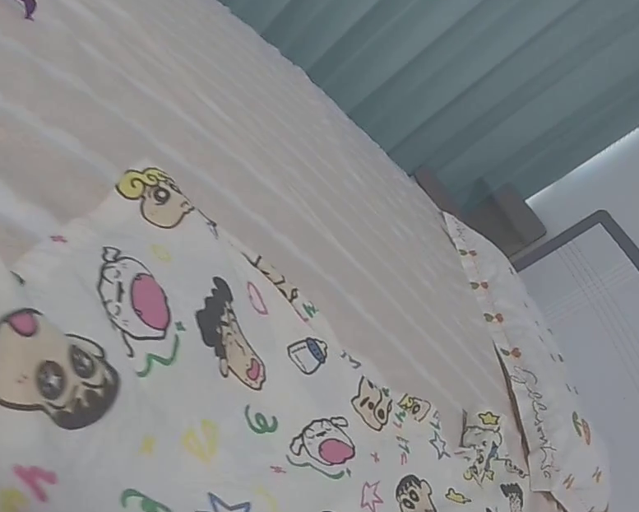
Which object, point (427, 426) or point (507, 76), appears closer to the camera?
point (427, 426)

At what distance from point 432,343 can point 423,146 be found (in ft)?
4.035

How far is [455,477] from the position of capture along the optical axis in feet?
1.077

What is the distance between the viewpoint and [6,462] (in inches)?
3.23

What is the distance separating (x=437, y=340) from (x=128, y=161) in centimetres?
43.1

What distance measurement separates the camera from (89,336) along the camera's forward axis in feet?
0.435

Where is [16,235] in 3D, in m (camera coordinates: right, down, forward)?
(-0.128, -0.016, 0.158)

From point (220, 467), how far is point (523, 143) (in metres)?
1.759

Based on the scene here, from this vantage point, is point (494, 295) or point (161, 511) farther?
point (494, 295)

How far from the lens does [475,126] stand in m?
1.588

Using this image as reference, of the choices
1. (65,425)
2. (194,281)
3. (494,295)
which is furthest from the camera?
(494,295)

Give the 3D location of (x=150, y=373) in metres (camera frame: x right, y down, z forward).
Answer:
(-0.064, 0.043, 0.150)

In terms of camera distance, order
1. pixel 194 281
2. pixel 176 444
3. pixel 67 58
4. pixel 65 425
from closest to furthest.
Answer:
pixel 65 425 → pixel 176 444 → pixel 194 281 → pixel 67 58

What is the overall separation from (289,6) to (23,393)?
1.441m

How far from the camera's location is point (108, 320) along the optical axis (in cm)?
14.4

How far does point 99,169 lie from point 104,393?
157mm

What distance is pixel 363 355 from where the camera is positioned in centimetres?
34.2

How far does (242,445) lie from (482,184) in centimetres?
173.9

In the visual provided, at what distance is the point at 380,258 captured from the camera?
1.815ft

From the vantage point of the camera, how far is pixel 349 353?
1.016 feet

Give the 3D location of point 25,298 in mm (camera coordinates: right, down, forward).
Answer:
(-102, 10, 128)

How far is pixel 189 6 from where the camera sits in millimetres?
741

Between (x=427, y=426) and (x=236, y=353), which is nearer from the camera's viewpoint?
(x=236, y=353)
